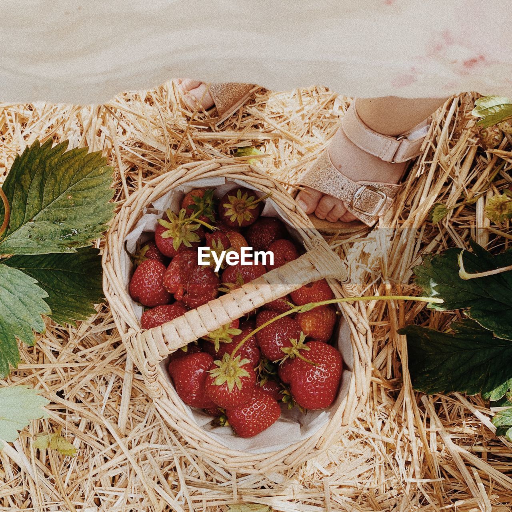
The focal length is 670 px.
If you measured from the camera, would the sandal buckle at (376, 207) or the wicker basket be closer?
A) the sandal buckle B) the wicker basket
B) the wicker basket
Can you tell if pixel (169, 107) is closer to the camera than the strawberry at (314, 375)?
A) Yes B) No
B) No
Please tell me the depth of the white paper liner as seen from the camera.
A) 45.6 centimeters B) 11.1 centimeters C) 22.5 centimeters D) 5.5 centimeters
A) 45.6 centimeters
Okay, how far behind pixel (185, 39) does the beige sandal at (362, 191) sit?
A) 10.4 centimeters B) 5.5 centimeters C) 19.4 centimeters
C) 19.4 centimeters
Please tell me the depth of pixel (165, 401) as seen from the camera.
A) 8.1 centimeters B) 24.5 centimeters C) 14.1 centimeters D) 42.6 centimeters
D) 42.6 centimeters
